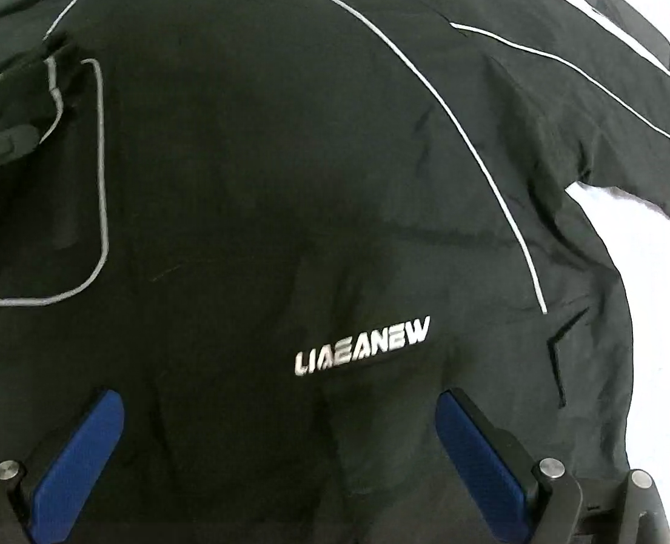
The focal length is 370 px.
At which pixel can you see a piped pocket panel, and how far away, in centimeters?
[42, 218], 16.7 centimeters

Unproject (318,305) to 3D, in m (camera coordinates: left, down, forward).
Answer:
(0.008, 0.016, 0.181)

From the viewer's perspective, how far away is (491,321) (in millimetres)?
196

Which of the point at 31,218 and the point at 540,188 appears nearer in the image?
the point at 31,218

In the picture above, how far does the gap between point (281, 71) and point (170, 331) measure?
0.167 meters

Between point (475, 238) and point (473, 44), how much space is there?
0.493ft

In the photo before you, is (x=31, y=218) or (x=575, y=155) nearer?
(x=31, y=218)

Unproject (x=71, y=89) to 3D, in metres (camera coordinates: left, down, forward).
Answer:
(0.168, -0.125, 0.180)

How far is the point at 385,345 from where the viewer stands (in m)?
0.184

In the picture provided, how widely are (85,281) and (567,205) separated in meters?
0.291

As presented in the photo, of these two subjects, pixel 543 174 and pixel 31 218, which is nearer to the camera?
pixel 31 218

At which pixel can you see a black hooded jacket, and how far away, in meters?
[285,169], 0.193 meters

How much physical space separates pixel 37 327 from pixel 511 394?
0.272 m

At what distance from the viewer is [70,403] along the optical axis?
15.4cm

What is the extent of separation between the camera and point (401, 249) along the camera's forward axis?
0.196 meters

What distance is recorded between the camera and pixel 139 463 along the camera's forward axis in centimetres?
15.3

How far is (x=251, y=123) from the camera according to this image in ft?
0.642

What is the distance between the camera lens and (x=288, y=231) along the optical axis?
18.6cm

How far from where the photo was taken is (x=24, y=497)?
0.151 ft
